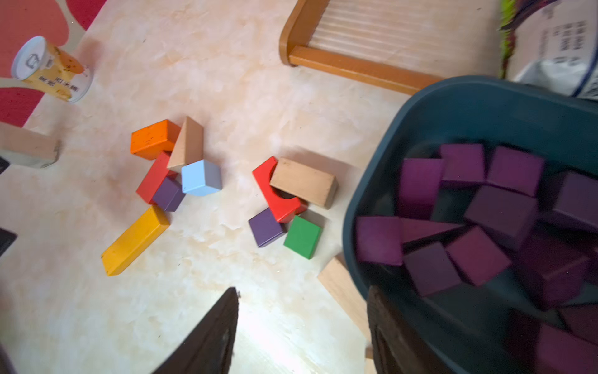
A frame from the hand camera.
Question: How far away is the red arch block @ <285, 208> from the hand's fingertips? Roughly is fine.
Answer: About 109mm from the red arch block @ <285, 208>.

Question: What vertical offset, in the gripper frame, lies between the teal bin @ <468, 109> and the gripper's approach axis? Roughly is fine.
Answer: Move 61mm up.

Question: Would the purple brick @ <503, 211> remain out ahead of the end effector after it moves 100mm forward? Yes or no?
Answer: no

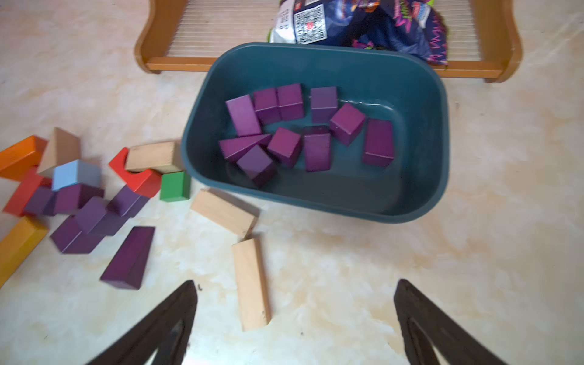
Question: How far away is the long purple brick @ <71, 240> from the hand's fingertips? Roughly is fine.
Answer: About 274mm from the long purple brick @ <71, 240>.

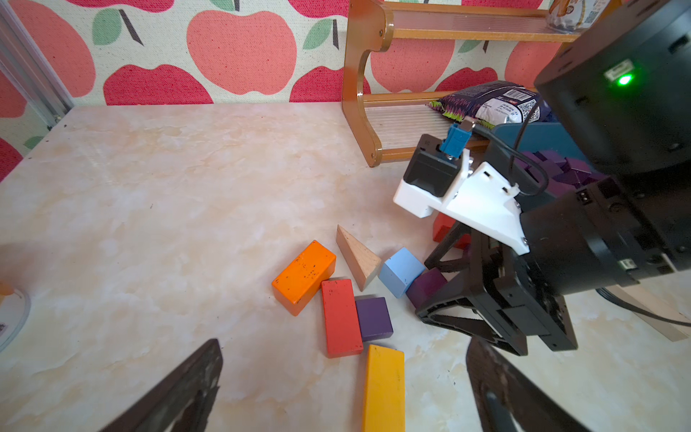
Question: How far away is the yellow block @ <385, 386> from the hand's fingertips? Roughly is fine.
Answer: About 120mm from the yellow block @ <385, 386>.

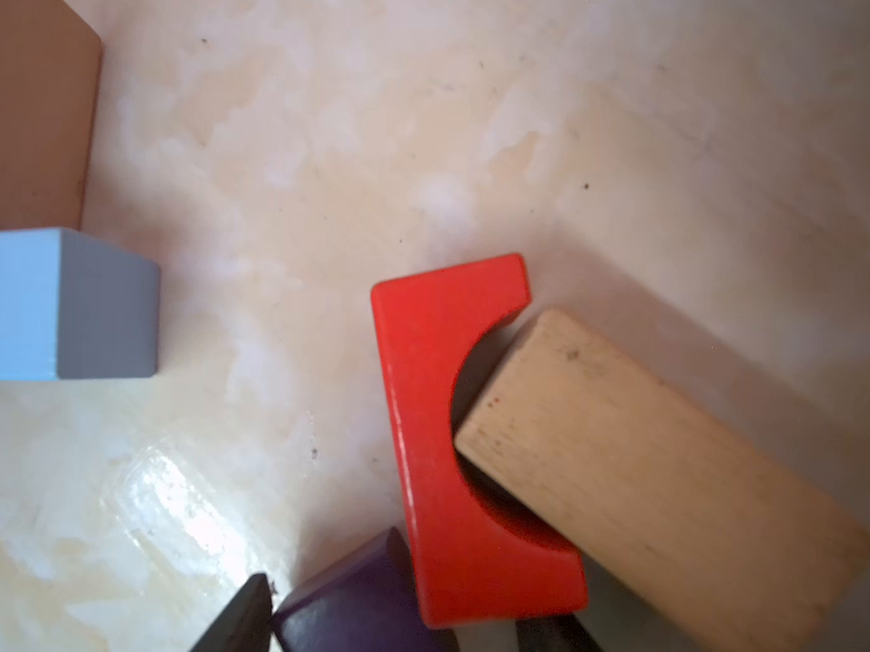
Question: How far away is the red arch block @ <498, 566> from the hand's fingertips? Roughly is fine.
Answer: About 34mm from the red arch block @ <498, 566>.

